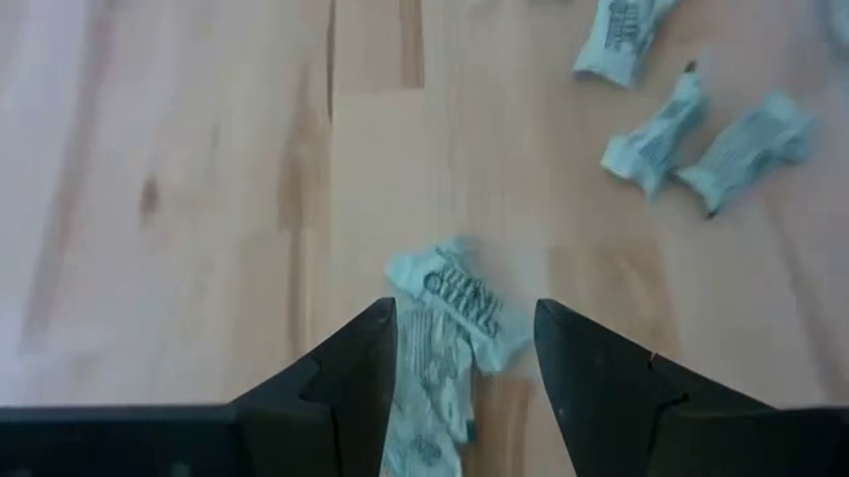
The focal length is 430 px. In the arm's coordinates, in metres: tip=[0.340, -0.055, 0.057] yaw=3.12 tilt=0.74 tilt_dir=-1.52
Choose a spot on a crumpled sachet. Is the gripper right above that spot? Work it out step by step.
Crumpled sachet: at (445, 330)
Going straight down, the gripper lands at: (466, 345)
Error right in the picture ≈ -0.008 m
Error up in the picture ≈ 0.006 m
Picture right, in the arm's axes = (cos(yaw), sin(yaw)) = (cos(3.12), sin(3.12)) = (-1.000, 0.022)
Picture up, in the arm's axes = (-sin(yaw), cos(yaw)) = (-0.022, -1.000)
Move = error right · picture right + error up · picture up = -0.008 · (-1.000, 0.022) + 0.006 · (-0.022, -1.000) = (0.008, -0.006) m
New position = tip + move = (0.340, -0.055) + (0.008, -0.006) = (0.348, -0.061) m
Distance to move = √(0.008² + (-0.006)²) = 0.010 m
Lined up (within 0.02 m)? 0.010 < 0.02, so yes
